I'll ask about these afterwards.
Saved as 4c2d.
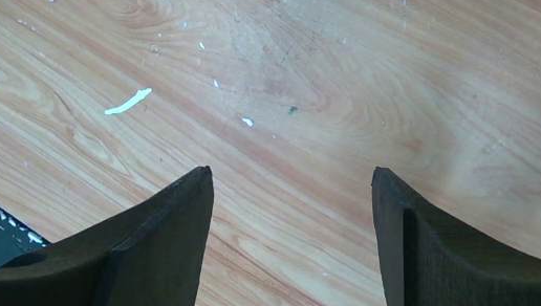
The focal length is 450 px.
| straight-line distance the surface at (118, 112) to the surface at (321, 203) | 12.6cm |
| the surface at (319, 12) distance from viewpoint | 21.4cm |
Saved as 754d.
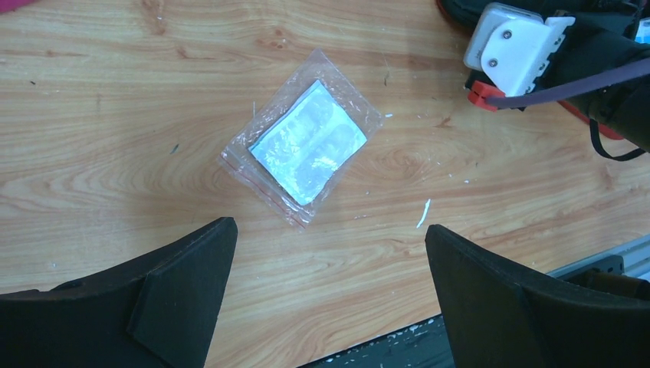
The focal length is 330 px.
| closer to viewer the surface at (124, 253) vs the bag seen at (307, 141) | The surface at (124, 253) |
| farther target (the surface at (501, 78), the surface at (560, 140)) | The surface at (560, 140) |
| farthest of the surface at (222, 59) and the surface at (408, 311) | The surface at (408, 311) |
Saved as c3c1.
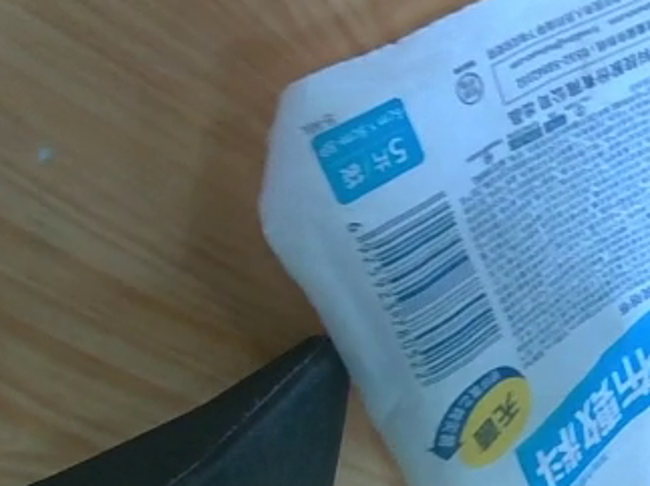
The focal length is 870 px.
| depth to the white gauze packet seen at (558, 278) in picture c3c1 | 14.7cm |
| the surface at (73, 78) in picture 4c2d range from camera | 26.7cm |
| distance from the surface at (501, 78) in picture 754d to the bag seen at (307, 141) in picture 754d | 15.5cm |
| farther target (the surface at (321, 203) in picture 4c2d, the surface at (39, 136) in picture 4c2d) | The surface at (39, 136) in picture 4c2d |
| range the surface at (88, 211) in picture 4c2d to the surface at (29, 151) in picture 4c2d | 5.2cm |
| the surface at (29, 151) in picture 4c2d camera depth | 28.9cm |
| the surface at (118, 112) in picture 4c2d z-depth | 26.3cm |
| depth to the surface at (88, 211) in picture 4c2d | 28.6cm |
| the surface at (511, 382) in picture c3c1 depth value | 14.4cm |
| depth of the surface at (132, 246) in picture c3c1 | 14.1cm |
